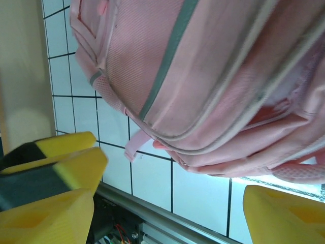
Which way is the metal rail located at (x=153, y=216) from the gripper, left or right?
Confirmed: left.
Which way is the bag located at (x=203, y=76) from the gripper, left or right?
Confirmed: right.
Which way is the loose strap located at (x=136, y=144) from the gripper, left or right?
Confirmed: left.
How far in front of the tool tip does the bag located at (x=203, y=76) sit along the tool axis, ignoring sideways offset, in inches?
It's 3.4 inches.
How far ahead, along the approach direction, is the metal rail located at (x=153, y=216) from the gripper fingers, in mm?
197 millimetres from the fingertips.
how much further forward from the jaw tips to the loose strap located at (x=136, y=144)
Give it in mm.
I'd say 251 millimetres.
